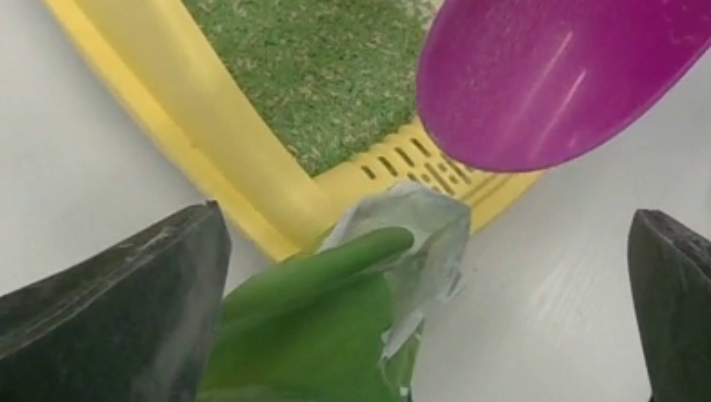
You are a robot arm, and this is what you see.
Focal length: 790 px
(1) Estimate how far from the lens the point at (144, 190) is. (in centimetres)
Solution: 50.2
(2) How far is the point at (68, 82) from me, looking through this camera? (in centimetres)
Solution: 51.8
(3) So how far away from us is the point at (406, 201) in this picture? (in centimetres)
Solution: 34.6
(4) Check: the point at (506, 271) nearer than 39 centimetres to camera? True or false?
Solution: False
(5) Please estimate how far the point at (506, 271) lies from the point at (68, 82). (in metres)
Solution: 0.309
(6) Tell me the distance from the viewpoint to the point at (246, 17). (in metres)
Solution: 0.552
